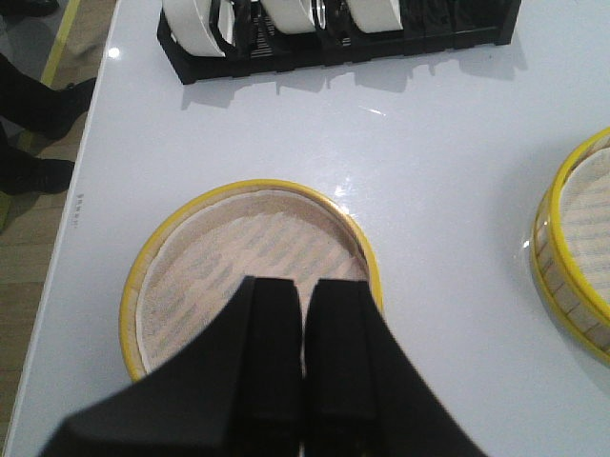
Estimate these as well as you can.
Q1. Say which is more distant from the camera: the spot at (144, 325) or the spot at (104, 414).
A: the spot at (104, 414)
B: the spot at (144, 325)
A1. B

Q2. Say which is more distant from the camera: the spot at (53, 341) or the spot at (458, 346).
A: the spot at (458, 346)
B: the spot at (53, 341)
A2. B

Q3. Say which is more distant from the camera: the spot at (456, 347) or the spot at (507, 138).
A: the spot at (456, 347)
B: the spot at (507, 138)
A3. B

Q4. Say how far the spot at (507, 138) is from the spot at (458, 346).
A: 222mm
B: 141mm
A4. A

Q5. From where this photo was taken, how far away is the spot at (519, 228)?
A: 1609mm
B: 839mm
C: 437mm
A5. C

